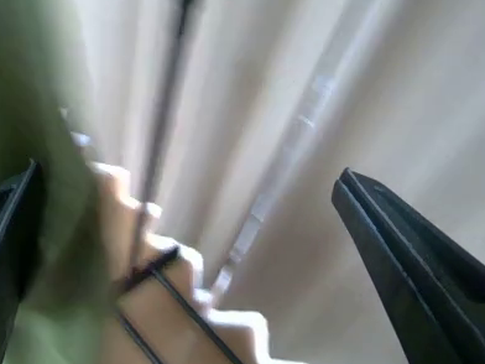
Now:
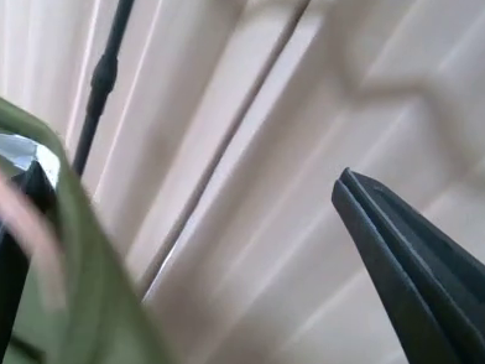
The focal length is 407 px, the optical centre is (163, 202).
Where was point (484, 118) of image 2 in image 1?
out of view
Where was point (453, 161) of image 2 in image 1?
out of view
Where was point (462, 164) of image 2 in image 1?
out of view
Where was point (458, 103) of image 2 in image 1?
out of view
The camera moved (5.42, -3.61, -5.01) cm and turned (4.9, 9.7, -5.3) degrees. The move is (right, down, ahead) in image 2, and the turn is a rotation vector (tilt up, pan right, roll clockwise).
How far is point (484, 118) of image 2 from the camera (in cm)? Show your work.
In image 1: out of view, so can't triangulate
Depth by eye ≈ 43.1 cm
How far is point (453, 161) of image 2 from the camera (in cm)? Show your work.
In image 1: out of view, so can't triangulate
Depth by eye ≈ 46.5 cm
